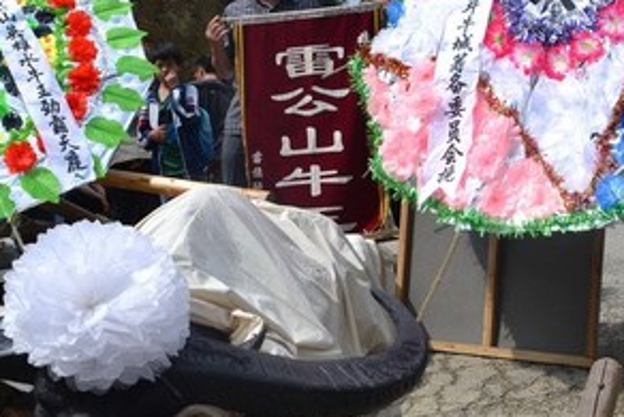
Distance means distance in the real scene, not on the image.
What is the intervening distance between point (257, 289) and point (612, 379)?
3.79 ft

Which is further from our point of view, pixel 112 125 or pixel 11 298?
pixel 112 125

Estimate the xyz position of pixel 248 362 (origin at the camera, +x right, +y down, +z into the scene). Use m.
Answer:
(-0.17, 0.41, 2.72)

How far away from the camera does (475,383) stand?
189 inches

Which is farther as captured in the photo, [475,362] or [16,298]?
[475,362]

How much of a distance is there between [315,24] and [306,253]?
6.03ft

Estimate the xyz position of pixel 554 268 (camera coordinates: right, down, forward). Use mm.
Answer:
(1147, 285, 4972)

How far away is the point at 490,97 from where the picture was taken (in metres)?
4.55

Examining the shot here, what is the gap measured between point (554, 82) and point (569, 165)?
41 centimetres

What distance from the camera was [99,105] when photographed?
12.7 feet

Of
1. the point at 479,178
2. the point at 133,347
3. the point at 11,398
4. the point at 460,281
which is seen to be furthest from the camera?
the point at 460,281

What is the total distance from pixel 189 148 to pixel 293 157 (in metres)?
3.13

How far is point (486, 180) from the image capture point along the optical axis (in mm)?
4377

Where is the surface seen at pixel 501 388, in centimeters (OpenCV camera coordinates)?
(85, 81, 472)

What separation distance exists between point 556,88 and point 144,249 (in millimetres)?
2299

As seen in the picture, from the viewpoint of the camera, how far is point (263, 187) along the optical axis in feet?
18.9

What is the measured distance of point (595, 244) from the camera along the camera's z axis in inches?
191

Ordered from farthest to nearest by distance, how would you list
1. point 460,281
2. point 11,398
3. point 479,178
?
point 460,281, point 479,178, point 11,398

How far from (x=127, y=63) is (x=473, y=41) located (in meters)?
1.60

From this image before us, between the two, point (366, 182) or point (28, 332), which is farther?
point (366, 182)

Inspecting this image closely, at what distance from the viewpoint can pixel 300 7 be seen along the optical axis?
239 inches

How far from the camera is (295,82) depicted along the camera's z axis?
5.64 metres

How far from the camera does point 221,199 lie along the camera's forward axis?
12.4 ft
